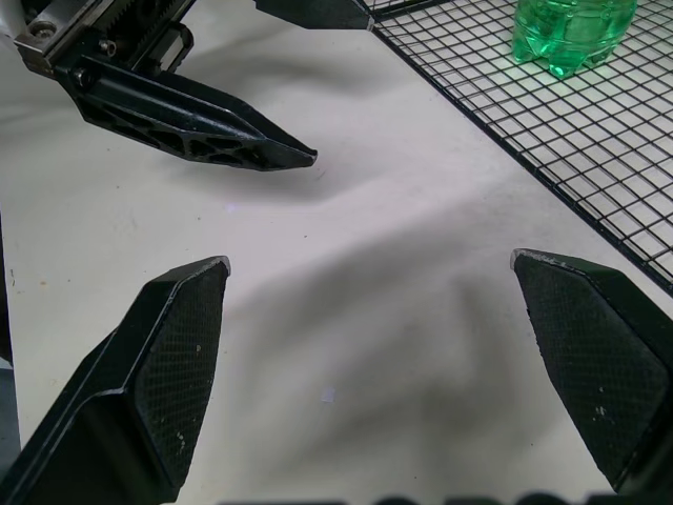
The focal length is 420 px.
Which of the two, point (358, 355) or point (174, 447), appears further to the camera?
point (358, 355)

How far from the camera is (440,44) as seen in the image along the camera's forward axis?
270mm

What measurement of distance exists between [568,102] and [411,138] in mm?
97

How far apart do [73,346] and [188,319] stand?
105 millimetres

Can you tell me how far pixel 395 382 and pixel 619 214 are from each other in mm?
131

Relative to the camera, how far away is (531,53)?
0.797 ft

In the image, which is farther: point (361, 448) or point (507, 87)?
point (507, 87)

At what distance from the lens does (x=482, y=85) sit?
0.244 meters

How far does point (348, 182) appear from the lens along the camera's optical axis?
19.6 centimetres

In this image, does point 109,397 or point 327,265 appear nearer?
point 109,397

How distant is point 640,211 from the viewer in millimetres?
185

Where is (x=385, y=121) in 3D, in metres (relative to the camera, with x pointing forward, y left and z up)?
(0.222, -0.029, 0.070)

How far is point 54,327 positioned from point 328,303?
0.106 meters

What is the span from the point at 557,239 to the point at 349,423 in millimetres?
117

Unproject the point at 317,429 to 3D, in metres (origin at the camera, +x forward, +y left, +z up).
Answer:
(0.131, 0.005, -0.057)

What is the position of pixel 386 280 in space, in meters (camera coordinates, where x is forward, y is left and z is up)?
(0.164, -0.022, -0.011)

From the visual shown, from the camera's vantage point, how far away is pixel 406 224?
181mm

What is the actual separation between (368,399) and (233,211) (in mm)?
100

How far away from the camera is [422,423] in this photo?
0.132 meters

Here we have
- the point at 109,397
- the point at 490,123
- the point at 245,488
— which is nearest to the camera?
the point at 109,397

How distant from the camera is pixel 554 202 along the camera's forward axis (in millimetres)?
188

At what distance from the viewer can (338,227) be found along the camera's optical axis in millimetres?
180

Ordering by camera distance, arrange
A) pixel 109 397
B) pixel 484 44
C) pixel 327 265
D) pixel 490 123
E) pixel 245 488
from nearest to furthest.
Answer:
1. pixel 109 397
2. pixel 245 488
3. pixel 327 265
4. pixel 490 123
5. pixel 484 44
